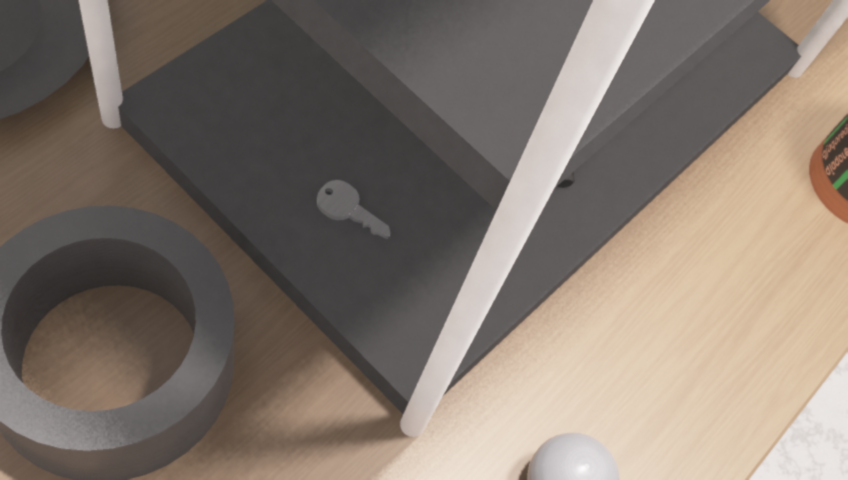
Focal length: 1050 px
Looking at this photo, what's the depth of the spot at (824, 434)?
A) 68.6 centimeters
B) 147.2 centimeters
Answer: B
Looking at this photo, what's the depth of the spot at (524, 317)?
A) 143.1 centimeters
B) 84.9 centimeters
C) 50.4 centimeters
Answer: C
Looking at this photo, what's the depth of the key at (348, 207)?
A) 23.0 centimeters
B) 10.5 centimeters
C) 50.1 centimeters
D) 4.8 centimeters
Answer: C
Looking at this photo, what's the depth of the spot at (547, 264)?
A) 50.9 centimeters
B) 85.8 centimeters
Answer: A
